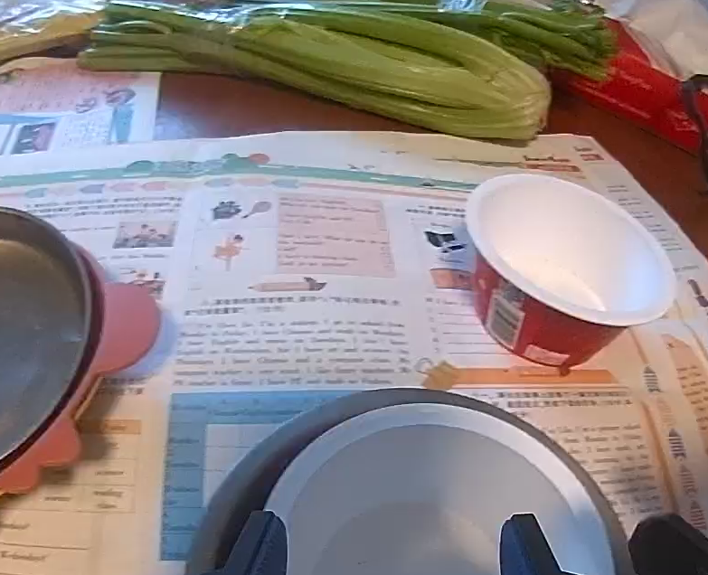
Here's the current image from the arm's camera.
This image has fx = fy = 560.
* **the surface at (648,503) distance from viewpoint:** 21.7 centimeters.
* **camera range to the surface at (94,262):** 23.8 centimeters.
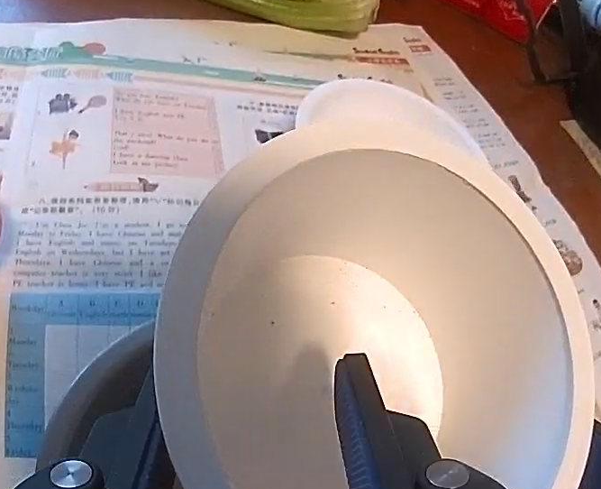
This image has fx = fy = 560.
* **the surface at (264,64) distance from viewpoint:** 36.7 centimeters.
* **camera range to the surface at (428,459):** 9.0 centimeters.
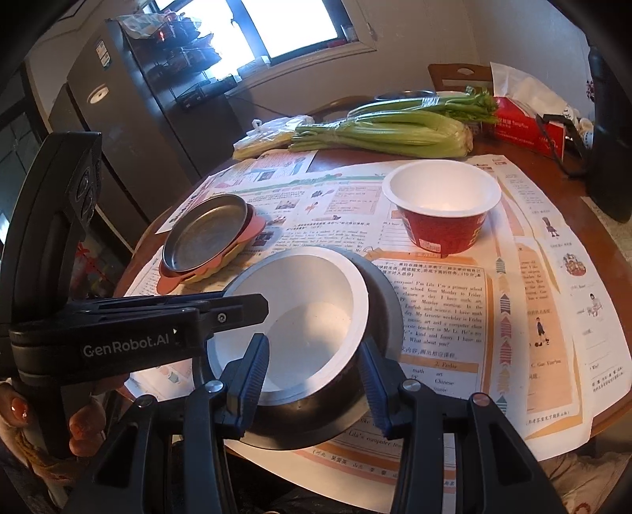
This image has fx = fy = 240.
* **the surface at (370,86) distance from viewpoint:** 102.1 centimeters.
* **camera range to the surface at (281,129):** 55.6 centimeters.
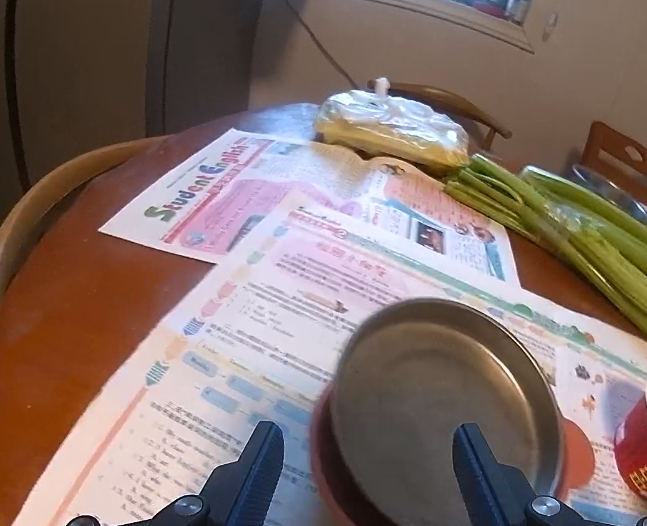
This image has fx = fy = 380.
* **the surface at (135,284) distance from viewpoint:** 25.9 centimeters.
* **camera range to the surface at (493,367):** 21.1 centimeters.
